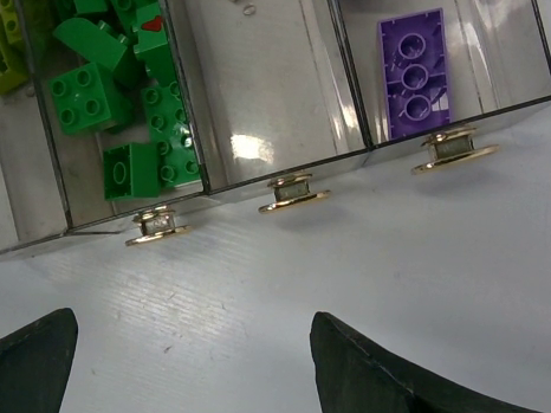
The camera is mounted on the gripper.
<question>aligned with the single purple brick seen at [412, 68] within 2 in? Yes or no?</question>
<answer>No.</answer>
<question>Question for the scene: gripper goes 4 in ahead in its facing direction — is the single purple brick seen at [412, 68] still beyond it? Yes or no?</question>
<answer>Yes.</answer>
